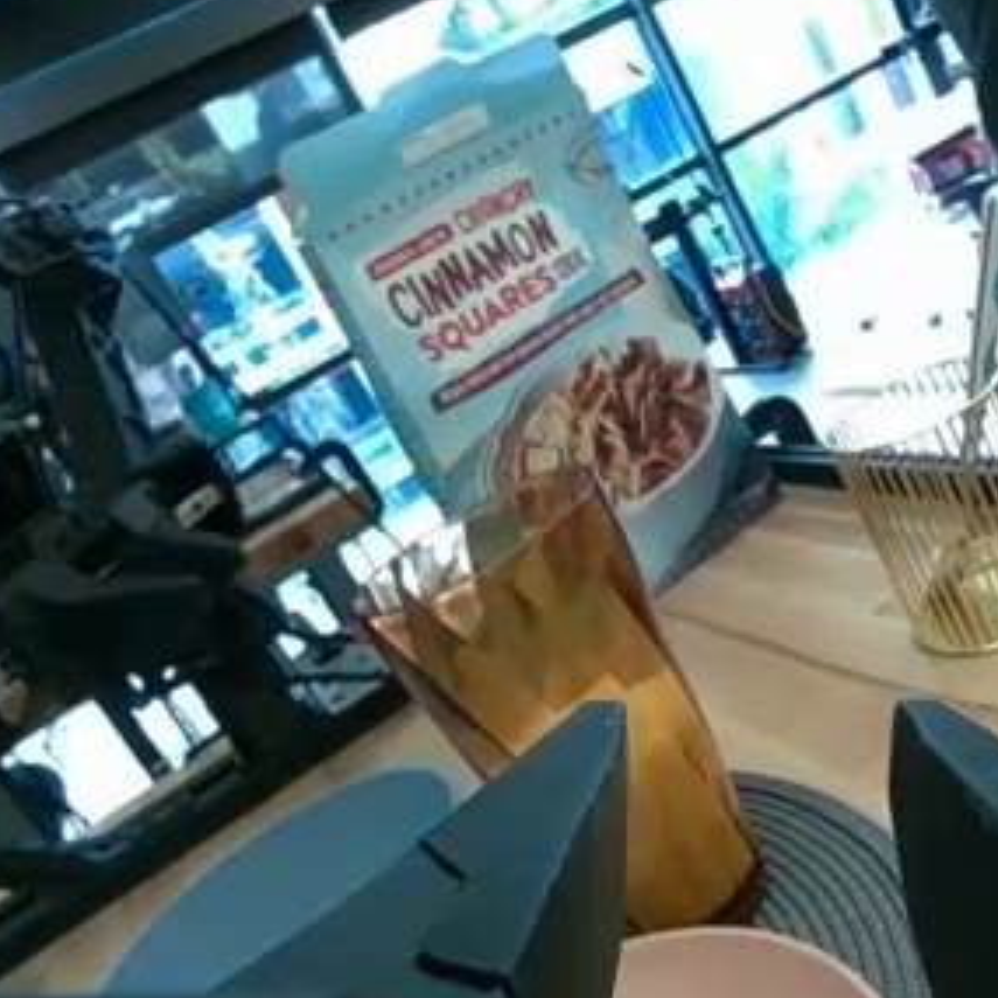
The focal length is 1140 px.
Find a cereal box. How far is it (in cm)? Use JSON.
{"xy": [499, 292], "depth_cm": 64.4}
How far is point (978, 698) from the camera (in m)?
0.441
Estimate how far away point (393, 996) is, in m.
0.056
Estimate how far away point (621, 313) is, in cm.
67.5
